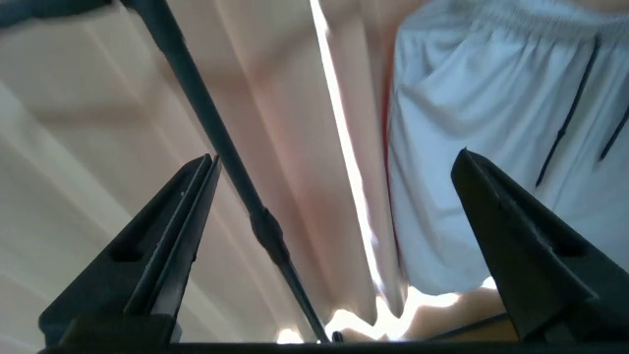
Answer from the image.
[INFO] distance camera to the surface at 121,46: 43 cm
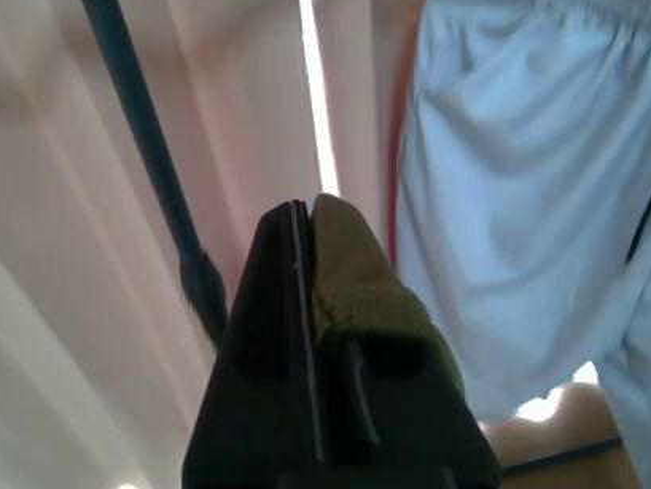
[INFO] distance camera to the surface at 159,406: 89 cm
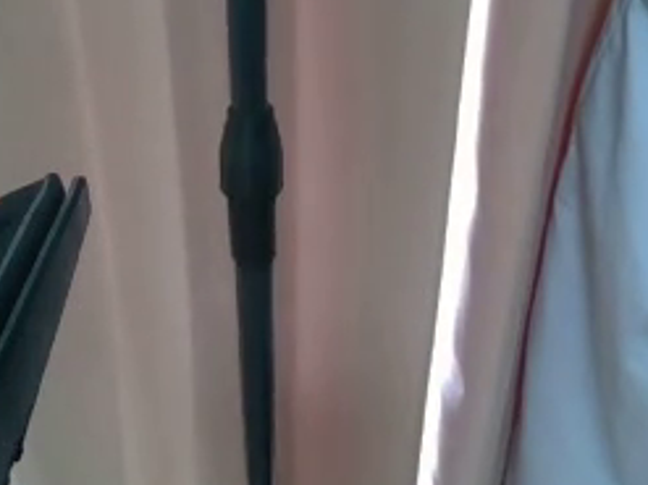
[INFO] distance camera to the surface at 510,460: 85 cm
